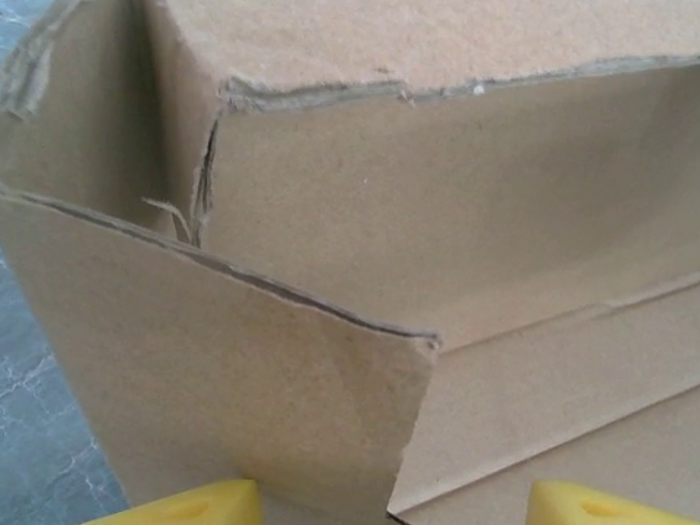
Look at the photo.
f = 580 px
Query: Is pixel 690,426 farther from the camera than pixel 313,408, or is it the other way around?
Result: Pixel 690,426 is further away.
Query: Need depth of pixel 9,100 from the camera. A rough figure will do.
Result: 75 millimetres, roughly.
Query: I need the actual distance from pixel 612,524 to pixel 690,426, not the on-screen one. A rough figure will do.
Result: They're about 202 millimetres apart.
